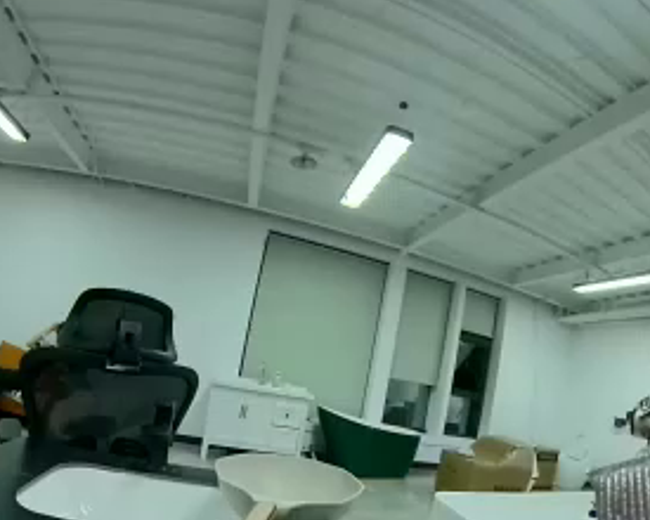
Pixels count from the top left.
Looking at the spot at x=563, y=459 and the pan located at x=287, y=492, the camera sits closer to the pan located at x=287, y=492.
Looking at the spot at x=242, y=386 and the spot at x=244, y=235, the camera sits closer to the spot at x=242, y=386.
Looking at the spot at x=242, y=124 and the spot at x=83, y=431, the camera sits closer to the spot at x=83, y=431.
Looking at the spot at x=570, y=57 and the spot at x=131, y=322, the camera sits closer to the spot at x=131, y=322.
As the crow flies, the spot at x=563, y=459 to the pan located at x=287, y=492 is 4.72 m.
